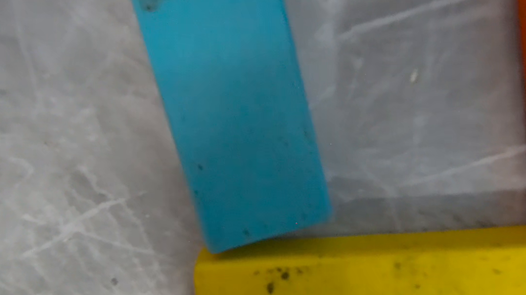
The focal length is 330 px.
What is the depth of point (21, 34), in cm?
8.0
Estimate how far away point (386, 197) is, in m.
0.09
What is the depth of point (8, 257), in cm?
9.0
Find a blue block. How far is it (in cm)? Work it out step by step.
Location: (224, 76)
Opposite edges: (157, 82), (294, 42)
Apparent size = sqrt((294 - 157)^2 + (82 - 42)^2) = 143 px
Actual size: about 2.9 cm
Depth = focal length * actual size / apparent size = 330 * 2.9 / 143 = 6.7 cm
